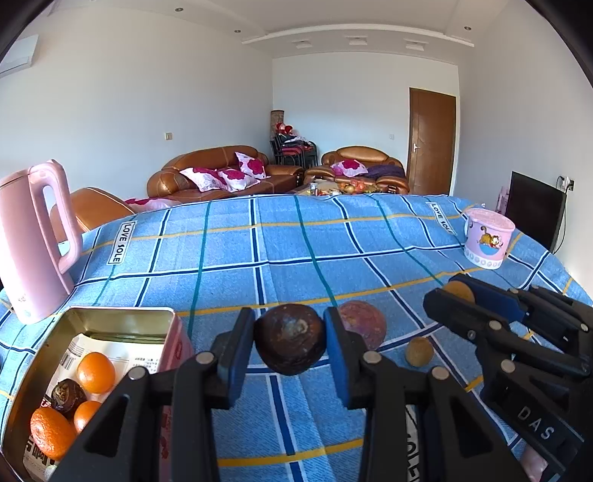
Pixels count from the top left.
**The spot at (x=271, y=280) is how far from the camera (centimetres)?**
~27.8cm.

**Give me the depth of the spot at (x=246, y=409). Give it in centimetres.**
~13.2cm.

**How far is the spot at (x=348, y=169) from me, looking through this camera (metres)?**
~3.187m.

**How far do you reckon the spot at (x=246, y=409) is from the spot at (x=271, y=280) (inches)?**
~6.4in.

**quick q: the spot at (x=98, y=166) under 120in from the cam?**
Yes.

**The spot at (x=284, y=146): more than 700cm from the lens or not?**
No.

